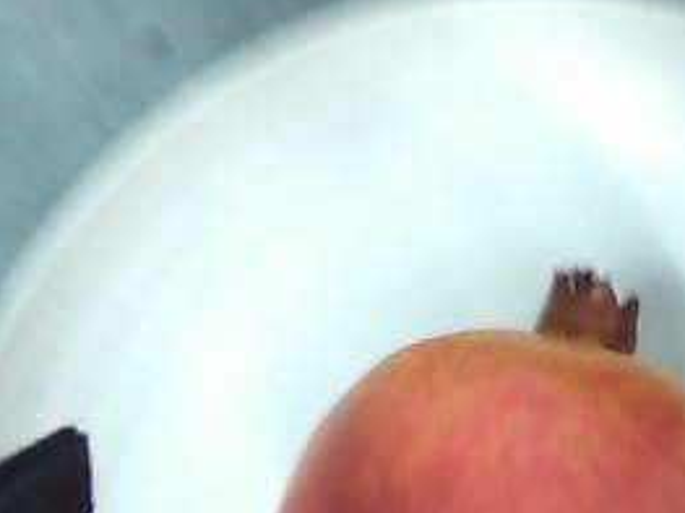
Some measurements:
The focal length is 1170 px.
Camera distance of pixel [152, 235] (cm)?
23.1 cm

distance from camera to pixel [488, 14] (cm)?
22.1 cm

How far from the camera would you say pixel [227, 35] is (cm)?
26.0 cm

Need depth of pixel [613, 480] from the camera. (in cm)
14.1 cm

Pixel [410, 277] and pixel [63, 472]: which is further from the camera?
pixel [410, 277]

Please report the distance between the lens and pixel [639, 126]. (in cm)
22.0 cm

Kindly provide the distance between pixel [227, 35] and pixel [152, 235]. (in cm)
5.4 cm

Let me check the distance from pixel [63, 472] to pixel [639, 126]. (in cm)
13.8 cm

